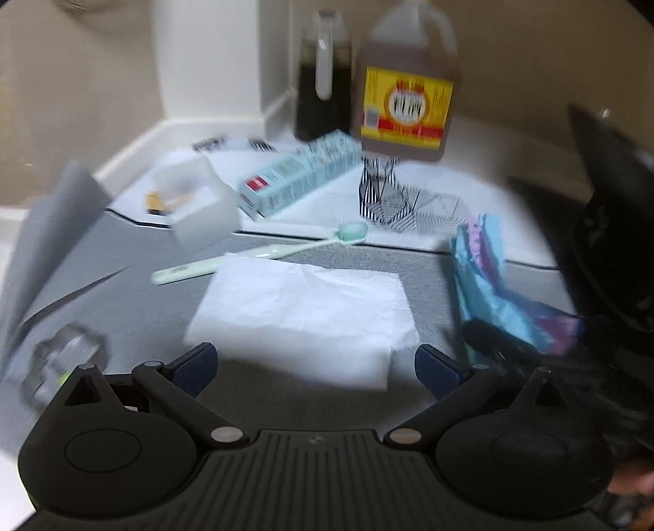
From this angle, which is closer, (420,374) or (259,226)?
(420,374)

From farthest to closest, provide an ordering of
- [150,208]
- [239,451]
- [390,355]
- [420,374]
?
[150,208] > [390,355] > [420,374] > [239,451]

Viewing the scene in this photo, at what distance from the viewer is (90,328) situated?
188 millimetres

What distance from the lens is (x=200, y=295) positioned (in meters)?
0.223

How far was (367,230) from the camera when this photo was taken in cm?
26.4

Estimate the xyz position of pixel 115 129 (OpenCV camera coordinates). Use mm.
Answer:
(-238, -166, 266)

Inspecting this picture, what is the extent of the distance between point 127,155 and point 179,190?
0.102 metres

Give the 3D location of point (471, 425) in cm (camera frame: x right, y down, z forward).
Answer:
(3.5, 3.6, 5.8)

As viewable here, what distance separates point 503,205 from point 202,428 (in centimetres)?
36.4

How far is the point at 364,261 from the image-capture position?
252 mm

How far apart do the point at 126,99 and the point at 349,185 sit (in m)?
0.291

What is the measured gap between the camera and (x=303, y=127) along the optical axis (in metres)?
0.406

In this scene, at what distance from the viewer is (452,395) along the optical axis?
0.075 meters

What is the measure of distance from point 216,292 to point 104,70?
0.927 ft

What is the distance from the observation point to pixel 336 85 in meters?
0.345

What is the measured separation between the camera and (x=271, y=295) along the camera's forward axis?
223 millimetres

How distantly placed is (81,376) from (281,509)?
0.263ft

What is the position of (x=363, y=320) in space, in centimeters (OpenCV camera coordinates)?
(3.0, 3.3, 20.7)

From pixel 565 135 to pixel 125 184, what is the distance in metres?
0.719

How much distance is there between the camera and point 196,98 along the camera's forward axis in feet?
1.097

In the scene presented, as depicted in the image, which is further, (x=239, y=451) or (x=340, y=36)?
(x=340, y=36)

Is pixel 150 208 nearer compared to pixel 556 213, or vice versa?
pixel 150 208

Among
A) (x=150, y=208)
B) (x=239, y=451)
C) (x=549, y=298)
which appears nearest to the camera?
(x=239, y=451)
